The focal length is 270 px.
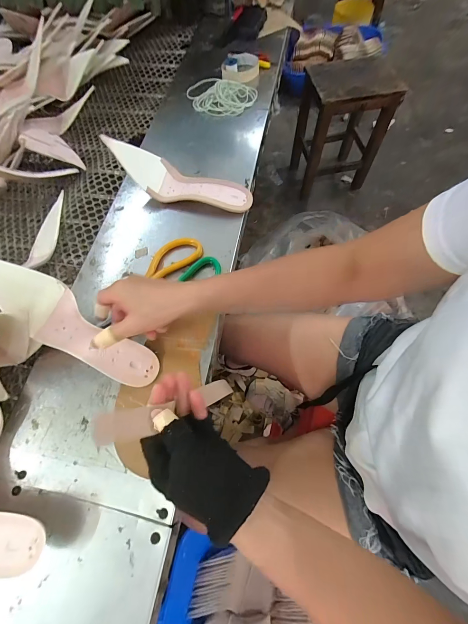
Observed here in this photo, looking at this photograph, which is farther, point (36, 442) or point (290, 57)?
point (290, 57)

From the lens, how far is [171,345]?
0.370 meters

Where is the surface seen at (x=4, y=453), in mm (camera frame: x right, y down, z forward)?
(-278, 171, 332)

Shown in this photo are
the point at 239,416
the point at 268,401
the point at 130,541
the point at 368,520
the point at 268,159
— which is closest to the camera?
the point at 130,541

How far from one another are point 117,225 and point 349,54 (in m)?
1.792

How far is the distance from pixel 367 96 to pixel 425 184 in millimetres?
813

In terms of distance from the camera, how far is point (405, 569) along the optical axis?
36.4cm

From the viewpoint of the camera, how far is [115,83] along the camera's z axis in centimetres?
64.6

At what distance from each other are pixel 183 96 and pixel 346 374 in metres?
0.669

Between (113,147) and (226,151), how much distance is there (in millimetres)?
348

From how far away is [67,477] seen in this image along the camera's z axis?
318mm

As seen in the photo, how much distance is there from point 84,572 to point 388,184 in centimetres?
180.9

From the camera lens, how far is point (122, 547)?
29.1 centimetres

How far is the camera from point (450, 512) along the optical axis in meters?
0.177

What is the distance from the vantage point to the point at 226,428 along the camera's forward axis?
0.960 metres

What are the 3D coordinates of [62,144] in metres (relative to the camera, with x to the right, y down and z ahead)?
(-0.339, -0.332, 0.541)

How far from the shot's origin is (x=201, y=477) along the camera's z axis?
0.217m

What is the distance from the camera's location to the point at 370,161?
1.318 m

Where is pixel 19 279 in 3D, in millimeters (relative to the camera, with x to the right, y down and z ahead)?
(-266, -40, 339)

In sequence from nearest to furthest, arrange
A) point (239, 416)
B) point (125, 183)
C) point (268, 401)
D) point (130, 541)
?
point (130, 541)
point (125, 183)
point (268, 401)
point (239, 416)

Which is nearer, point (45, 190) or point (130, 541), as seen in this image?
point (130, 541)

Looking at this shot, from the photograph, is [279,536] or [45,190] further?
[45,190]

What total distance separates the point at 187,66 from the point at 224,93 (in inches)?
6.37
